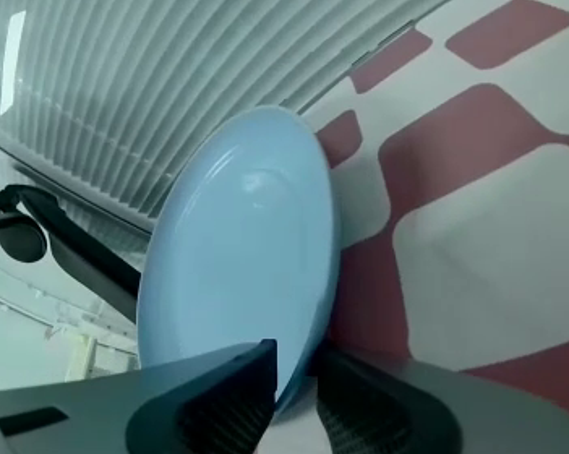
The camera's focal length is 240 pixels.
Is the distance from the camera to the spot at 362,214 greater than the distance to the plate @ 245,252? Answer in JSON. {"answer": false}
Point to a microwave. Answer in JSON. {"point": null}
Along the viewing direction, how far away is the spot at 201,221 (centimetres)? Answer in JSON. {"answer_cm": 22.0}
